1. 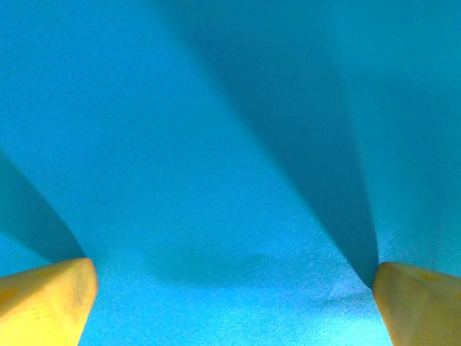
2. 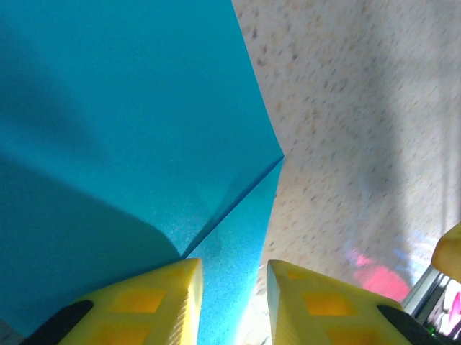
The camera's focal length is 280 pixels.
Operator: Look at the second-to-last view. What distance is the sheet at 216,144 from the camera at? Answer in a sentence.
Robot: Its depth is about 0.083m.
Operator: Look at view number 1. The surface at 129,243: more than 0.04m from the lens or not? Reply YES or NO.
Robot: YES
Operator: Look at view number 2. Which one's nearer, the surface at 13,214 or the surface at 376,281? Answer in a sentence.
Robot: Pretty sure it's the surface at 13,214.
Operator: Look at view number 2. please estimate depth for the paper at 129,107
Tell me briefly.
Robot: Maybe 0.073m.
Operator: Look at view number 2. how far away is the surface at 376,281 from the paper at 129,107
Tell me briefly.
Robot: ~0.232m
